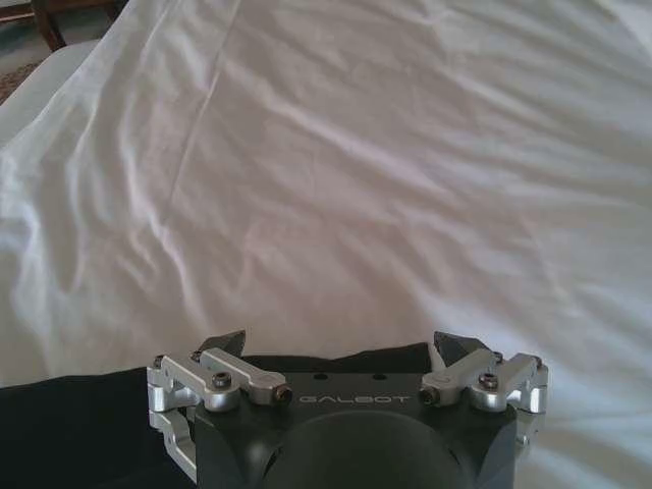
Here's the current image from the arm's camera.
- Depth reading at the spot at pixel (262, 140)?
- approximately 54.9 centimetres
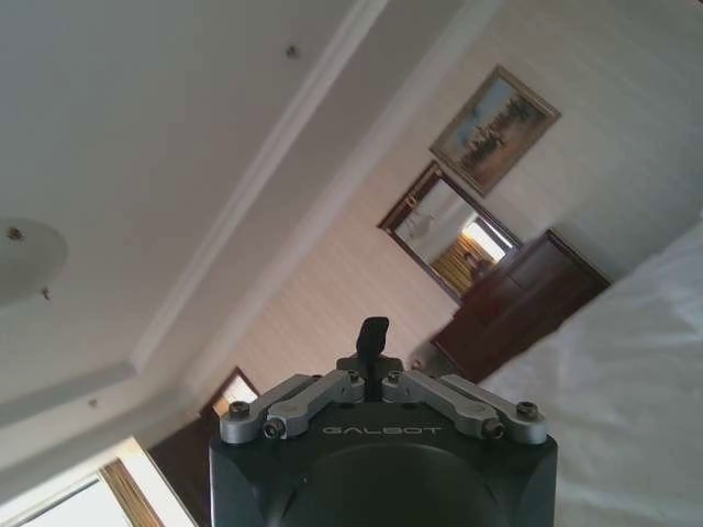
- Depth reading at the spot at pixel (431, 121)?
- approximately 351.9 centimetres
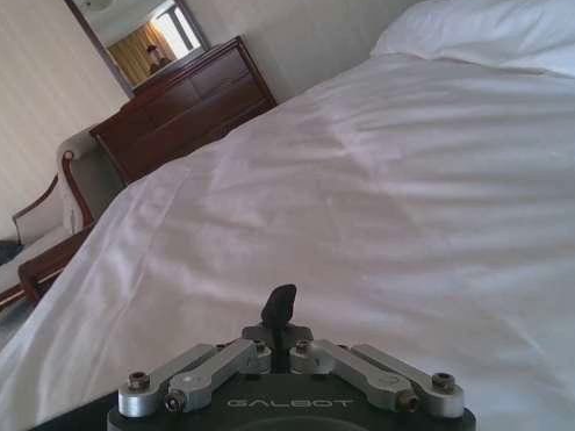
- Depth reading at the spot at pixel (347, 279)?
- approximately 44.0 centimetres
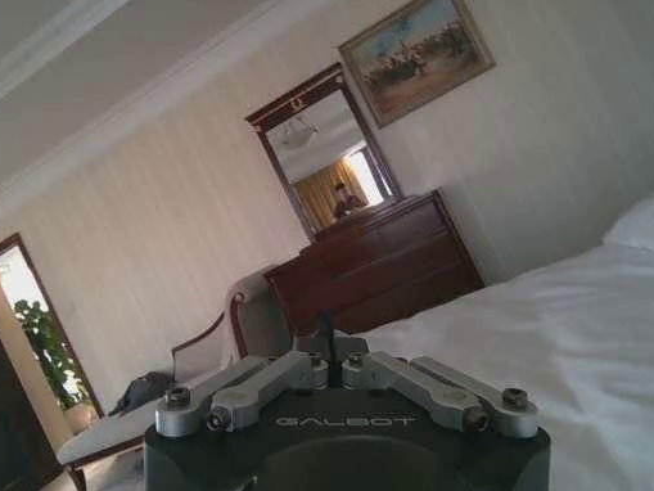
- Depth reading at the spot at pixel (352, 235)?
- approximately 297.1 centimetres
